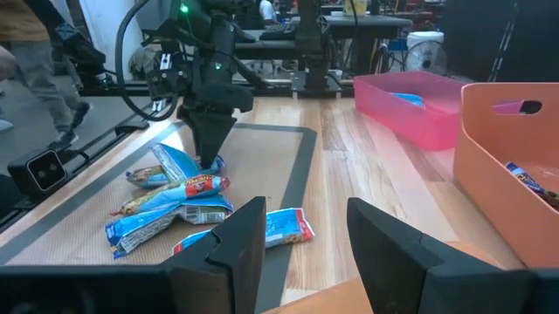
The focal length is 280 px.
What is the depth value of the spot at pixel [336, 244]?
A. 13.6 cm
B. 60.1 cm
C. 28.6 cm
C. 28.6 cm

Looking at this photo, is the spot at pixel [79, 158] farther from the camera than the spot at pixel [200, 86]?
A. Yes
B. No
A. Yes

the depth at the spot at pixel [363, 174]?
A. 41.0 cm
B. 21.6 cm
A. 41.0 cm

Checking: how far is the spot at pixel [336, 244] from the spot at pixel [363, 174]?
A. 8.6 cm
B. 2.7 cm
C. 4.8 cm
D. 15.3 cm
D. 15.3 cm

The spot at pixel [94, 78] and the spot at pixel [299, 176]: which of them is farther from the lens?
A. the spot at pixel [299, 176]
B. the spot at pixel [94, 78]
B. the spot at pixel [94, 78]

Work out how far the spot at pixel [545, 228] is from the camera's viewpoint.
A. 23.1 cm
B. 49.3 cm
A. 23.1 cm

